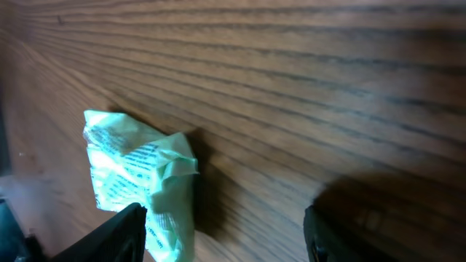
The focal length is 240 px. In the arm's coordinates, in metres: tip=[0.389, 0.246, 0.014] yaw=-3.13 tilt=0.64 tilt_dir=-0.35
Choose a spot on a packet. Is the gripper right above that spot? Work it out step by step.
Packet: at (135, 171)
Where the gripper would land: (256, 196)
Error right in the picture: about -0.056 m
Error up in the picture: about 0.008 m
Picture right, in the arm's axes = (cos(yaw), sin(yaw)) = (cos(-3.13), sin(-3.13)) = (-1.000, -0.012)
Picture up, in the arm's axes = (-sin(yaw), cos(yaw)) = (0.012, -1.000)
Move = error right * picture right + error up * picture up = -0.056 * (-1.000, -0.012) + 0.008 * (0.012, -1.000) = (0.056, -0.007) m
Goal = tip + move = (0.389, 0.246) + (0.056, -0.007) = (0.445, 0.239) m
Length of the move = sqrt(0.056^2 + (-0.007)^2) = 0.056 m
Lined up (within 0.02 m)? 0.056 >= 0.02, so no
